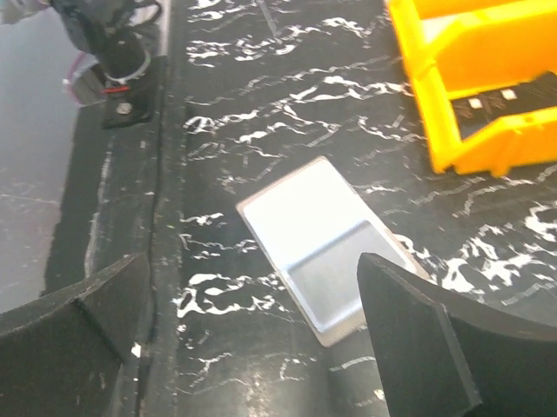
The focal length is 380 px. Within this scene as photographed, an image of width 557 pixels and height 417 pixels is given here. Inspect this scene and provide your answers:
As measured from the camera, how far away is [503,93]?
1.246ft

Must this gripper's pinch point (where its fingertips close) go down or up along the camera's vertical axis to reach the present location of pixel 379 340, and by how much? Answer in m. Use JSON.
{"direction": "down", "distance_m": 0.023}

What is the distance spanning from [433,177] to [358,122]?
100mm

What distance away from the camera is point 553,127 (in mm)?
287

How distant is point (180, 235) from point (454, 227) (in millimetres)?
257

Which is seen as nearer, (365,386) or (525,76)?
(365,386)

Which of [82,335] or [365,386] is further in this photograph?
[365,386]

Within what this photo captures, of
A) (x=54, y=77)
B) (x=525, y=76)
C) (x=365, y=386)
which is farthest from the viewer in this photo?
(x=54, y=77)

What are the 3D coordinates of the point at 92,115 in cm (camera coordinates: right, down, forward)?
(-25.4, -12.7, 50.1)

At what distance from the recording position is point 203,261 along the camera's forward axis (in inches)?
14.25

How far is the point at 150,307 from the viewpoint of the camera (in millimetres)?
353

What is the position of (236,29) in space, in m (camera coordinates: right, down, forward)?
(-0.061, -0.255, 0.533)

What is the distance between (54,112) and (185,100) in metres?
0.207

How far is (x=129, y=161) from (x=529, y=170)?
0.417m

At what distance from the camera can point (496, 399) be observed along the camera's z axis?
6.6 centimetres

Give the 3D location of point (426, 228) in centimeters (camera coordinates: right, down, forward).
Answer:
(12.9, 1.7, 33.7)

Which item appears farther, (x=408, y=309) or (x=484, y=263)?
(x=484, y=263)

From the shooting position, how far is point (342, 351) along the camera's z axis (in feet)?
0.983

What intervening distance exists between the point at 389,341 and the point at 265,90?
0.393m

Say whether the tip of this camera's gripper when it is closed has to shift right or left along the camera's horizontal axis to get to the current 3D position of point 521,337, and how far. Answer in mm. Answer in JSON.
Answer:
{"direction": "right", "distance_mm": 49}

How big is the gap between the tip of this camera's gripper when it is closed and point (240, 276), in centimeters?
20.4

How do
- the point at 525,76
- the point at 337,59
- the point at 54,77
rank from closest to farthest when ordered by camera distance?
the point at 525,76 < the point at 337,59 < the point at 54,77

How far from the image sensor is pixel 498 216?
33.0 cm

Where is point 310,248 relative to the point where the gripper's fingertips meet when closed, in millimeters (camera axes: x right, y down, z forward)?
(38, 15, 183)

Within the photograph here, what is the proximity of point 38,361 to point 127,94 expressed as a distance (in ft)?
1.629

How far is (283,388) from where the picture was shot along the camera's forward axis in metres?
0.294

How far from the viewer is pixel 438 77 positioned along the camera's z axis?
35.7 cm
